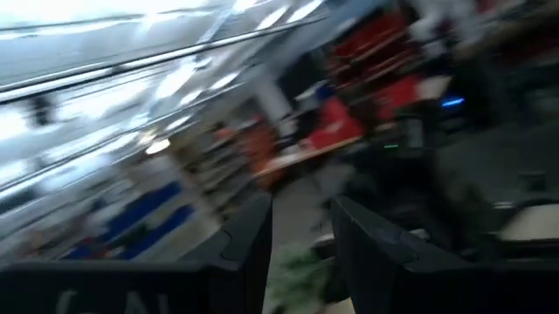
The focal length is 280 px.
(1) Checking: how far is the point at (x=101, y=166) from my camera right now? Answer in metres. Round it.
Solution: 4.14 metres.
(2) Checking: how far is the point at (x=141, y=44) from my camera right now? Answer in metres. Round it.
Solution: 3.59 metres.
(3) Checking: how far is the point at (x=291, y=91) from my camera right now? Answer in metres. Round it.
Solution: 5.28 metres.
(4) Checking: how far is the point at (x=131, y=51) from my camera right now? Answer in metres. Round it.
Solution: 3.56 metres.
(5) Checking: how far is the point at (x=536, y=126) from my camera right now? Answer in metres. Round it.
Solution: 1.90 metres.
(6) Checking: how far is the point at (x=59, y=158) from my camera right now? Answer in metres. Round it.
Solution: 3.88 metres.
